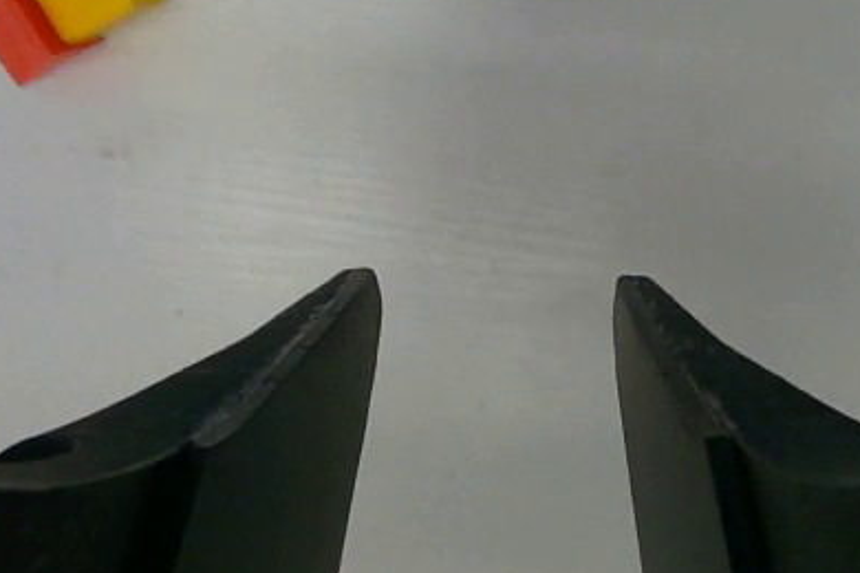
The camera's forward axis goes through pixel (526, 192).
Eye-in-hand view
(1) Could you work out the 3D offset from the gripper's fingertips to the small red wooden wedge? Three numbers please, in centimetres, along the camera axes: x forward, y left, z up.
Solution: (10.1, 14.4, 6.5)
